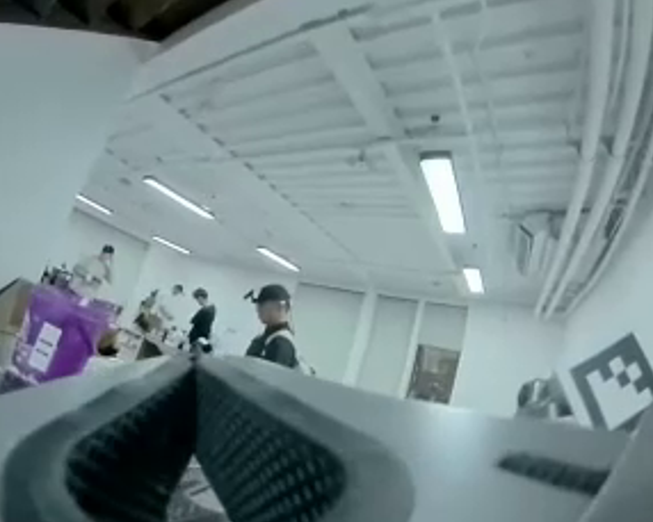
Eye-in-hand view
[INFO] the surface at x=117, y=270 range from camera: 443 cm
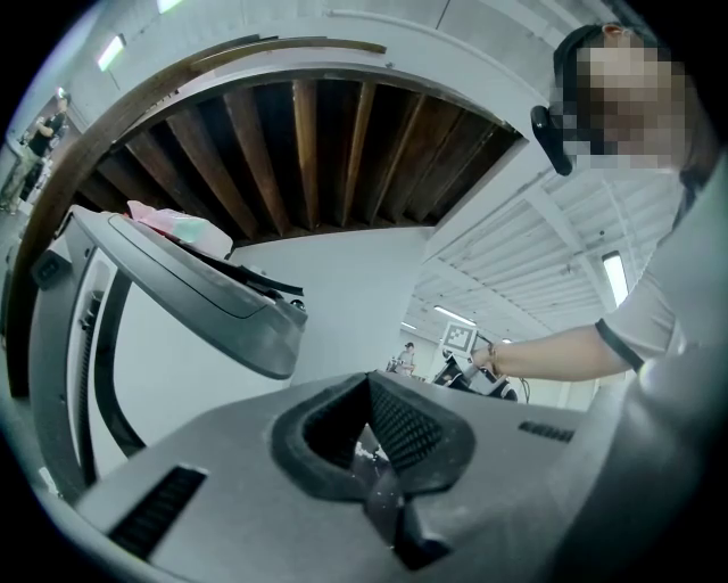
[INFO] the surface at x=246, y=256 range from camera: 137 cm
